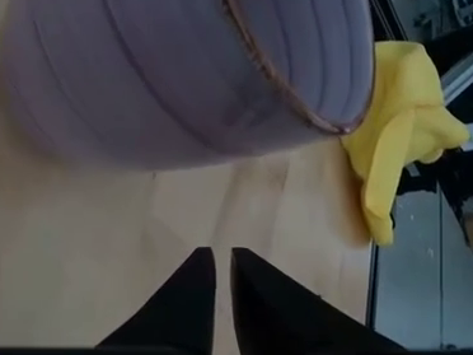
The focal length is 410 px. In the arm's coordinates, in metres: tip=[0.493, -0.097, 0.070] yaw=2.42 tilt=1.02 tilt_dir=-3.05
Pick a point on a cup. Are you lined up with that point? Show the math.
Cup: pixel (186, 65)
Going straight down, the gripper lands at: (76, 286)
Offset right in the picture ~ -0.034 m, ignoring height (the point only appears right of the landing spot because of the viewpoint)
Offset up in the picture ~ 0.037 m
Picture right, in the arm's axes = (cos(yaw), sin(yaw)) = (cos(2.42), sin(2.42)) = (-0.751, 0.661)
Picture up, in the arm's axes = (-sin(yaw), cos(yaw)) = (-0.661, -0.751)
Move = offset right * picture right + offset up * picture up = -0.034 * (-0.751, 0.661) + 0.037 * (-0.661, -0.751) = (0.001, -0.050) m
Target = tip + move = (0.493, -0.097) + (0.001, -0.050) = (0.494, -0.147) m
Length of the move = sqrt(0.001**2 + (-0.050)**2) = 0.050 m
Lined up (within 0.02 m)? 0.050 >= 0.02, so no
